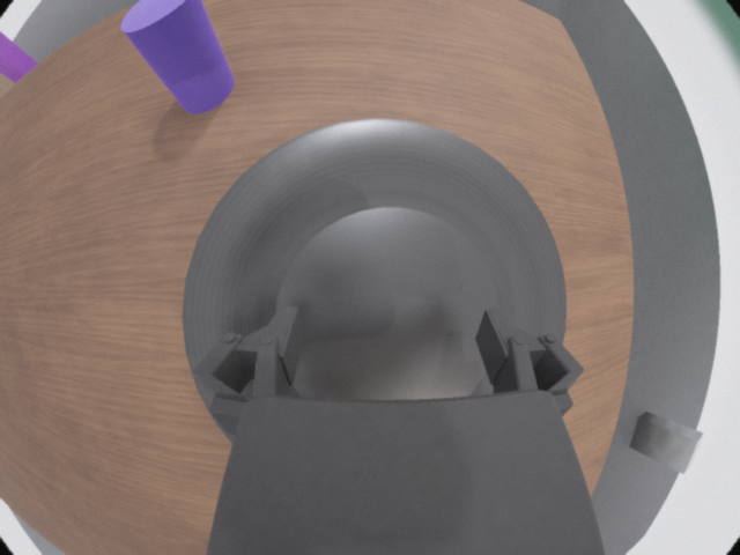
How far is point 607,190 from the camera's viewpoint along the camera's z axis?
171mm

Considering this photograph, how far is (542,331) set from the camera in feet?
0.47

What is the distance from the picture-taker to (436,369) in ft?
0.47

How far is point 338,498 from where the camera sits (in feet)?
0.13

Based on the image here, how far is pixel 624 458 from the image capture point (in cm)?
109.9

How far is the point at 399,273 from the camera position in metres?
0.14

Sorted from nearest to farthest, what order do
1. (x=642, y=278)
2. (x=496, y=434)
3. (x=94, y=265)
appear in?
(x=496, y=434)
(x=94, y=265)
(x=642, y=278)

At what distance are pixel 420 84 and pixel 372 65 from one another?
0.03 meters

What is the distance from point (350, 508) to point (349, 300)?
104 millimetres

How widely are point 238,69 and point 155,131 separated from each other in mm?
66

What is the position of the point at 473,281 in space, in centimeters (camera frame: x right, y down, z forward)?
(5.6, 0.2, 14.6)

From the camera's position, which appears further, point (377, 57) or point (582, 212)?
point (582, 212)

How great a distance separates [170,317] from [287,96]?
0.469ft

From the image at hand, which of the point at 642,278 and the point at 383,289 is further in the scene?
the point at 642,278

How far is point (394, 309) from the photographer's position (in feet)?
0.46

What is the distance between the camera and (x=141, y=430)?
0.399ft

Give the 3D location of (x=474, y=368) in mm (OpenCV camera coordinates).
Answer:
(59, 52, 146)

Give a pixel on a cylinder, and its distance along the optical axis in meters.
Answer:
[182, 51], 0.078 meters

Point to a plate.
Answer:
(375, 261)
